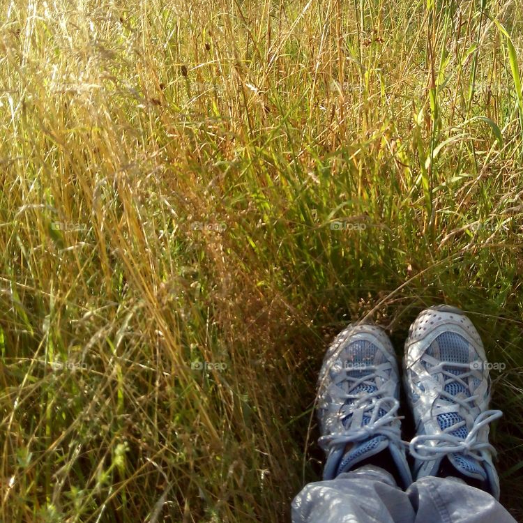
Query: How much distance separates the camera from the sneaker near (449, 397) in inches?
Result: Its depth is about 45.1 inches.
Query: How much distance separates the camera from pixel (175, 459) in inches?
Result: Its depth is about 37.2 inches.
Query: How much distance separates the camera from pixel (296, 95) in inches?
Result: Its depth is about 52.1 inches.
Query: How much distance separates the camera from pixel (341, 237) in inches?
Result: Its depth is about 46.9 inches.
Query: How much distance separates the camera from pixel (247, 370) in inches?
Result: Its depth is about 41.0 inches.
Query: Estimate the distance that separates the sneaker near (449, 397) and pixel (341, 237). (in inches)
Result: They're about 8.9 inches apart.
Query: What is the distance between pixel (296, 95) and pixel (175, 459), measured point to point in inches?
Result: About 21.6 inches apart.
